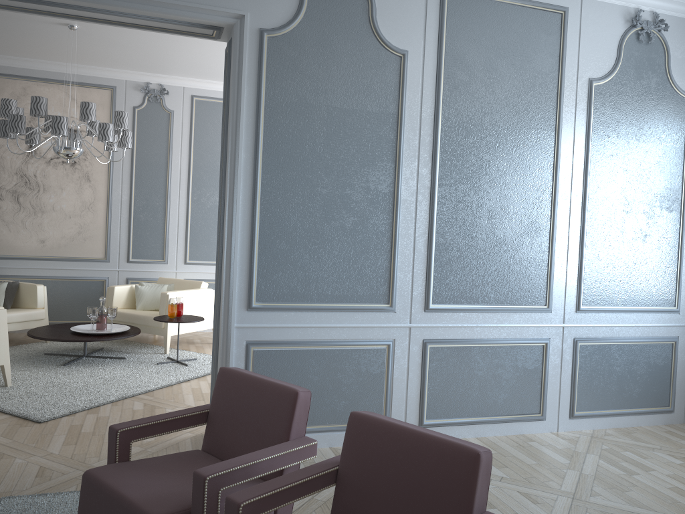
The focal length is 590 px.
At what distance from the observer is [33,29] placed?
4978 millimetres

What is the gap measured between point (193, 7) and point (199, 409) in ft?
6.30

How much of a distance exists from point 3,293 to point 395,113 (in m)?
4.17

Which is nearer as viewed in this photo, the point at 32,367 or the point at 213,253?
the point at 32,367

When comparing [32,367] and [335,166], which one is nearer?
[335,166]

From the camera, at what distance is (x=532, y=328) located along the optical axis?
358cm

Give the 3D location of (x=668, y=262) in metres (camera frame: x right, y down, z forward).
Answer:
(2.13, 0.10, 3.88)

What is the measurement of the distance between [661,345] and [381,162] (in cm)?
227

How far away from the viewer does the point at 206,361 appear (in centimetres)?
507

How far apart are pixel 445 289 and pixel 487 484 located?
1912 millimetres

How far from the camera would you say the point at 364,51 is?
3.19 m

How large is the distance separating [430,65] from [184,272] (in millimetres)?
4069

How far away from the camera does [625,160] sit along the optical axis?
147 inches

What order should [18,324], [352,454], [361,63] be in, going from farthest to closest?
[18,324]
[361,63]
[352,454]

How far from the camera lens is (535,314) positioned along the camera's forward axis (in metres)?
3.58

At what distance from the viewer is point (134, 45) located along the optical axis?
5293 mm

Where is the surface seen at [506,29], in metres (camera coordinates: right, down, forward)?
(0.96, -1.27, 3.45)

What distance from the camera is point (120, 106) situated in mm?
6224

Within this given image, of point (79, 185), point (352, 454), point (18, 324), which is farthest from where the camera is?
point (79, 185)

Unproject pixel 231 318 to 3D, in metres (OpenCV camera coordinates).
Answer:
(-0.57, 0.37, 3.03)

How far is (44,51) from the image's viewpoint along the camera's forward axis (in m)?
5.62

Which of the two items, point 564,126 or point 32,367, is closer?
point 564,126

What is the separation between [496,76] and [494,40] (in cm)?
21
